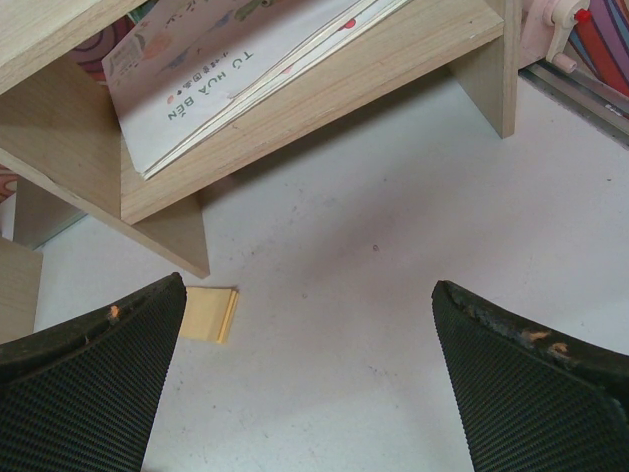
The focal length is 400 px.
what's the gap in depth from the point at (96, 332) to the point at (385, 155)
12.1 inches.
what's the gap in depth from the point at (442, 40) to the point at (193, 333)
4.4 inches.
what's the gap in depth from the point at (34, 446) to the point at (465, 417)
1.9 inches.
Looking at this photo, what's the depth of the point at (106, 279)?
18.4 inches.
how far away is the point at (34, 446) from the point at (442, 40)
11.7 inches.
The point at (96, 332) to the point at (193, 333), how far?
12.1 inches.
